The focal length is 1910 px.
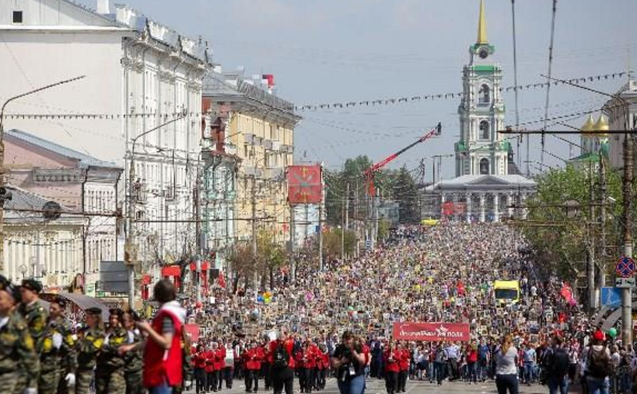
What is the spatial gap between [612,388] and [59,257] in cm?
3553

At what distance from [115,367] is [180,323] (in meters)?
5.27

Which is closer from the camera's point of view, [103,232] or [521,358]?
[521,358]

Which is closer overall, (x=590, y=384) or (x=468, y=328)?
(x=590, y=384)

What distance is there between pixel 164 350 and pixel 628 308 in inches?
1303

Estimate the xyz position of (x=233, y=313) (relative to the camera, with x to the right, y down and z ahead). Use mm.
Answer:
(-3566, 4851, 79744)

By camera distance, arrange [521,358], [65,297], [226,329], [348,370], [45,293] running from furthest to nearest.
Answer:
[226,329] → [521,358] → [65,297] → [45,293] → [348,370]

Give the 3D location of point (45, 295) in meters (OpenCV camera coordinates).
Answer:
(-3.89, 1.40, 27.15)

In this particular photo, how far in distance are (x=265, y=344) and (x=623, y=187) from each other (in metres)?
10.1

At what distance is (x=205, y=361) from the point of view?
4703 centimetres

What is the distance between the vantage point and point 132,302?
5624cm

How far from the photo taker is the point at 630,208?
2041 inches

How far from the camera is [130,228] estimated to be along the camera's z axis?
198 ft

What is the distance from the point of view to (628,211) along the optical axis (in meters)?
48.1

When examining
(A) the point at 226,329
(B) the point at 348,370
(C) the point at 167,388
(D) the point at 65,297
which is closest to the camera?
(C) the point at 167,388

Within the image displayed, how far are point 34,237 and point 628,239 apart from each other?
29901 millimetres

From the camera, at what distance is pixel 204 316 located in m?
75.9

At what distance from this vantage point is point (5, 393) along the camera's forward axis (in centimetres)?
1578

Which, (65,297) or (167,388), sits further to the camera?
(65,297)

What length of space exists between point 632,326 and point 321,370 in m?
9.30

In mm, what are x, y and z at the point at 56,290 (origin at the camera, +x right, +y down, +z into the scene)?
(-6271, 2234, 45641)

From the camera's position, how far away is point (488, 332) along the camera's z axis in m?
71.6

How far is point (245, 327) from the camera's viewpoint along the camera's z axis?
236ft
